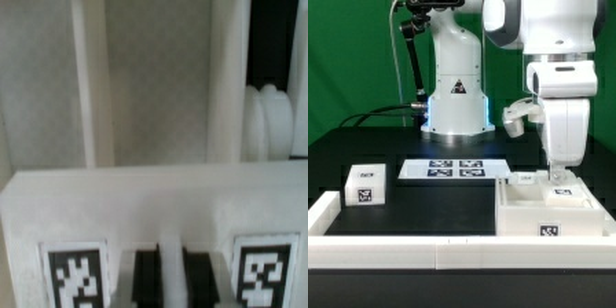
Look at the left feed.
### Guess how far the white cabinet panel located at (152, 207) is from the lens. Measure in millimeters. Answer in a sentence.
The depth of the white cabinet panel located at (152, 207) is 70 millimeters.

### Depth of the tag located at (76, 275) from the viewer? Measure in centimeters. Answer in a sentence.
The distance between the lens and the tag located at (76, 275) is 7.4 centimeters.

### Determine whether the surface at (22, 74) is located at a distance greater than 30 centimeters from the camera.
no

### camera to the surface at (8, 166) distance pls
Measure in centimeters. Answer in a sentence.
The surface at (8, 166) lies at roughly 13.7 centimeters from the camera.

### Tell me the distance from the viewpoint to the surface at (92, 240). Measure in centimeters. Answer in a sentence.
Measured from the camera, the surface at (92, 240) is 7.1 centimeters away.

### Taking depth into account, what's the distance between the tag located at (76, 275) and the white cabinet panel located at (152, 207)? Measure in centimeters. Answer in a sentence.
The tag located at (76, 275) and the white cabinet panel located at (152, 207) sit about 2.9 centimeters from each other.

